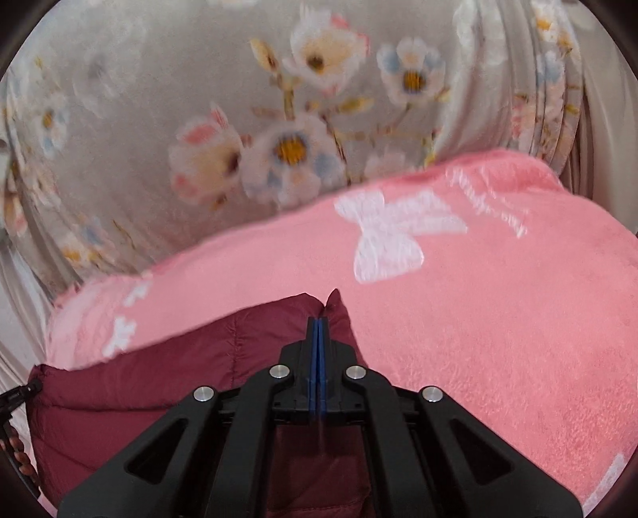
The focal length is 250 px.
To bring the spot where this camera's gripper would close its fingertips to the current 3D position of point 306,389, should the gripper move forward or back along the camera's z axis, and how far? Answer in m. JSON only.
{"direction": "back", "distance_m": 0.055}

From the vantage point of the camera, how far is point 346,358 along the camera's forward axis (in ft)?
0.30

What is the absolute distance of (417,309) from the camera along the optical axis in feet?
0.88

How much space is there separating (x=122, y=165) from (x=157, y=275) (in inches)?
11.48

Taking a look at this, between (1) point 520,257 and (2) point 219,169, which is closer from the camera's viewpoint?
(1) point 520,257

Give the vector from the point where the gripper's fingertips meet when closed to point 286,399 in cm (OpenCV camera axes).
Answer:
(-1.1, 0.9, -6.0)

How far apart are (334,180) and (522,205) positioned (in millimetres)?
415

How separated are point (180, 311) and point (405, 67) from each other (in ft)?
2.12

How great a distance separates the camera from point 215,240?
53.9cm

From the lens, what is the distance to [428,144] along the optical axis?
475 mm

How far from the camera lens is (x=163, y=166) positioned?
1.289 feet

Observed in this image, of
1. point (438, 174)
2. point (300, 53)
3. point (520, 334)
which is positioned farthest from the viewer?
point (438, 174)

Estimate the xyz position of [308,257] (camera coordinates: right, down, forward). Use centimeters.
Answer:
(-1.6, -0.1, 40.3)

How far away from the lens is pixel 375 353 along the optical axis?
0.24 meters

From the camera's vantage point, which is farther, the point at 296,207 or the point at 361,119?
the point at 296,207

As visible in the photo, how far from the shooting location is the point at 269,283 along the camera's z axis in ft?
1.25

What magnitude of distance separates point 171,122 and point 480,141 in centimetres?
66.4

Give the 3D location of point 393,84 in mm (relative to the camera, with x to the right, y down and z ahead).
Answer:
(149, -343, 381)

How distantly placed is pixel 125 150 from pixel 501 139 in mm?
859

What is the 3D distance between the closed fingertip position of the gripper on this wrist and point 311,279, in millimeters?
234

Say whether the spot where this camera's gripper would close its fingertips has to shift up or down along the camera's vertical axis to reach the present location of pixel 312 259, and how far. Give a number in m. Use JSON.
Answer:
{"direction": "up", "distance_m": 0.033}

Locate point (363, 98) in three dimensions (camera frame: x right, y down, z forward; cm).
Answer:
(8.8, -31.1, 39.9)

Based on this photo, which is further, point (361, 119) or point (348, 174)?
point (348, 174)

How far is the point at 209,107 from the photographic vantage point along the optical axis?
1.139 ft

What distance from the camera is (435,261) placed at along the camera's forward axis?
31.6cm

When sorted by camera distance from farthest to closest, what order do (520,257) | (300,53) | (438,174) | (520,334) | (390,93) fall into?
(438,174)
(390,93)
(300,53)
(520,257)
(520,334)

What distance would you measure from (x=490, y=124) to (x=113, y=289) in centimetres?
106.9
